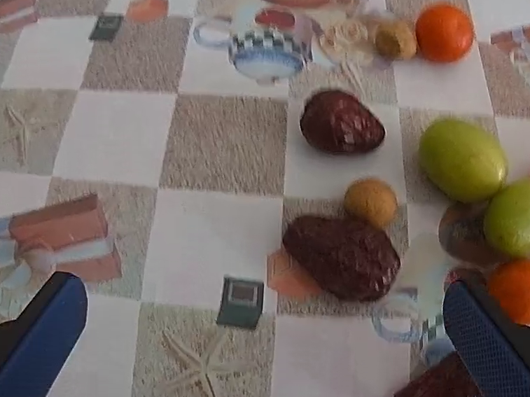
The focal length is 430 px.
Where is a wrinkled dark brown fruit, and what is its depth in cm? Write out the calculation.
Position in the image: (349, 258)
Opposite edges: (287, 227), (393, 280)
Span in pixels = √((393 - 287)² + (280 - 227)²) = 119 px
True span ≈ 5.4 cm
Depth = focal length × true span / span in pixels = 430 × 5.4 / 119 = 19.5 cm
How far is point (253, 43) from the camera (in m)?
0.265
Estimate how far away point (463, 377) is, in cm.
15.1
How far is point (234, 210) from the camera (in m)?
0.215
